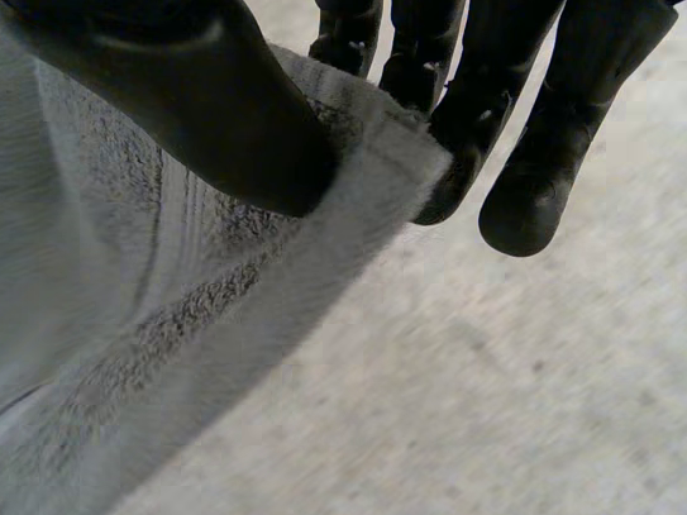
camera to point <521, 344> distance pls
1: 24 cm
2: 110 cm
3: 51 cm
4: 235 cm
3
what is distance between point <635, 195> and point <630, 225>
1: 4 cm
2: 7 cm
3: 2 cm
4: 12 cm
1
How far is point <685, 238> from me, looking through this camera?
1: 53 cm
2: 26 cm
1
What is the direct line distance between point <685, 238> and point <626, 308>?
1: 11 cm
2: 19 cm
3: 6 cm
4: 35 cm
1
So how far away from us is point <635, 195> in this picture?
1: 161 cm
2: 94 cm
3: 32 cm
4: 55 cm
4
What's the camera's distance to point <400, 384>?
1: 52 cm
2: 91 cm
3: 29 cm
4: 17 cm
1
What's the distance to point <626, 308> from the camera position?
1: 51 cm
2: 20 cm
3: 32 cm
1
